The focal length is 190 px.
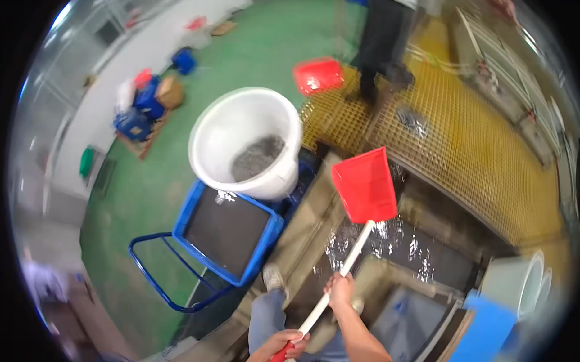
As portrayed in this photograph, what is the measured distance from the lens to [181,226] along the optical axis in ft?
3.675

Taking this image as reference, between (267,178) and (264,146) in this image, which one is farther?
(264,146)

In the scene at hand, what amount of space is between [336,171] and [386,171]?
23.9cm

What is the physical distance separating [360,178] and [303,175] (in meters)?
0.731

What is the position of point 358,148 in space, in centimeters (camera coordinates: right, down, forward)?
(46.6, -22.5, 122.4)

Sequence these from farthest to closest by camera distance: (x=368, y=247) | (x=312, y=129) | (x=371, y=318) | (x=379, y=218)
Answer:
(x=312, y=129)
(x=368, y=247)
(x=371, y=318)
(x=379, y=218)

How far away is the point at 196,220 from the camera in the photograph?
1144 mm

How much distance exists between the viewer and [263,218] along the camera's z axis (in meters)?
1.529

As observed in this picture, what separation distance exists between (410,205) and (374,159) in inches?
35.61

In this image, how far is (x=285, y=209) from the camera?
4.524 feet

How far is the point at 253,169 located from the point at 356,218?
2.381 ft

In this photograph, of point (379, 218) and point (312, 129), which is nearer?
point (379, 218)

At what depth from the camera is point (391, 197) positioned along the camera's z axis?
665 mm

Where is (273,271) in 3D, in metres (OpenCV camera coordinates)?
(-0.107, 0.554, 1.074)

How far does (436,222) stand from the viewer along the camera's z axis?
129.1 cm

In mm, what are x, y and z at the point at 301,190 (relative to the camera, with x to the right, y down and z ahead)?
(84, 71, 1408)

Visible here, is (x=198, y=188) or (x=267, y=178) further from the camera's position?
(x=198, y=188)

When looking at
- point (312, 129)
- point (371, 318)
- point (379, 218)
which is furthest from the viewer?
point (312, 129)

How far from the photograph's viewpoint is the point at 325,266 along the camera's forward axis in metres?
1.418

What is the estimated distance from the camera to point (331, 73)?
3.324ft

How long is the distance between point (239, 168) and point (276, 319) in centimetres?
91.2

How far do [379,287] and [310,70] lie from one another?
60.14 inches

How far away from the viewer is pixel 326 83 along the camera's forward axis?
3.610 feet
